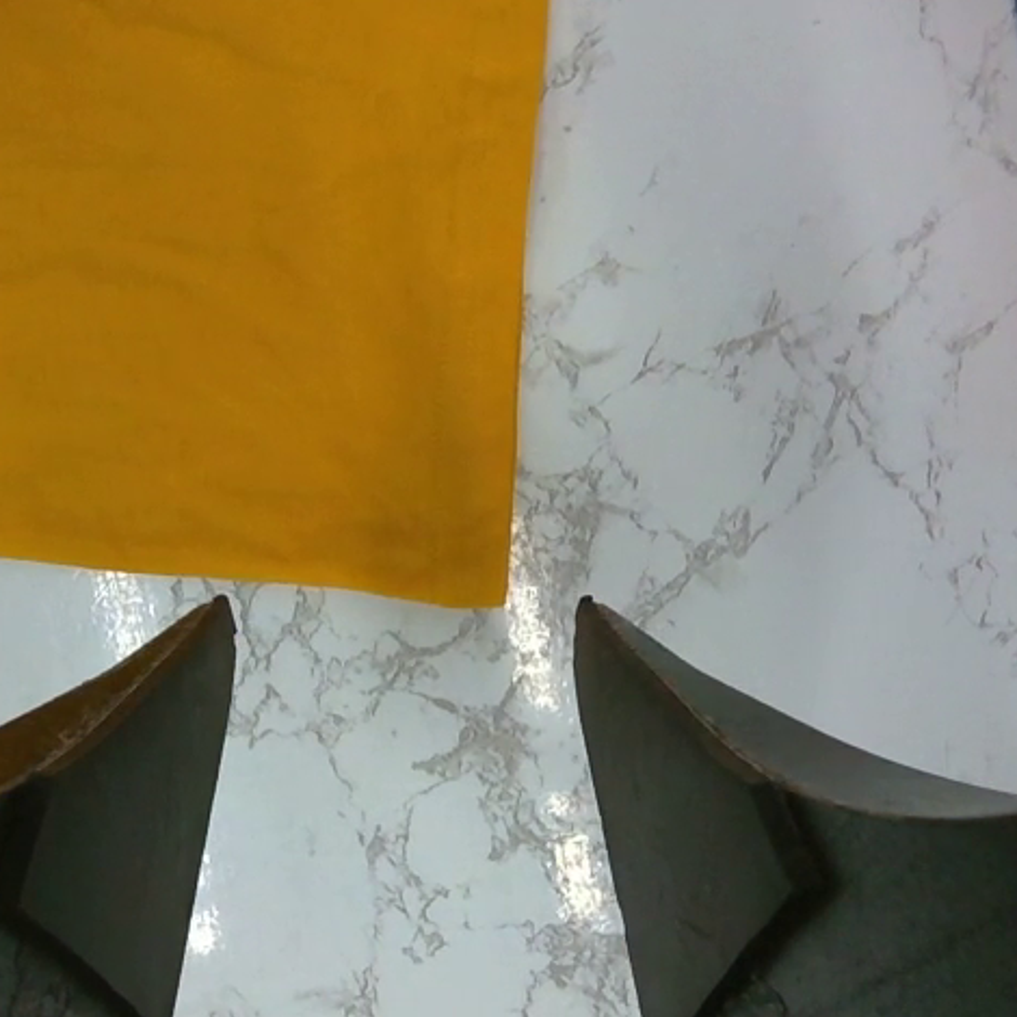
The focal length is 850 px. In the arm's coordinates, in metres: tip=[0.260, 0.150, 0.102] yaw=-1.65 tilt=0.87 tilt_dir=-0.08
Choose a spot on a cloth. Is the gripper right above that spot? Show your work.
Cloth: pixel (165, 278)
Spot straight below the gripper: (405, 581)
Offset right in the picture ≈ -0.066 m
Offset up in the picture ≈ 0.085 m
Picture right, in the arm's axes = (cos(yaw), sin(yaw)) = (cos(-1.65), sin(-1.65)) = (-0.079, -0.997)
Picture up, in the arm's axes = (-sin(yaw), cos(yaw)) = (0.997, -0.079)
Move = offset right × picture right + offset up × picture up = -0.066 × (-0.079, -0.997) + 0.085 × (0.997, -0.079) = (0.090, 0.059) m
Goal = tip + move = (0.260, 0.150) + (0.090, 0.059) = (0.350, 0.209) m
Distance to move = √(0.090² + 0.059²) = 0.108 m
Lined up (within 0.02 m)? 0.108 ≥ 0.02, so no
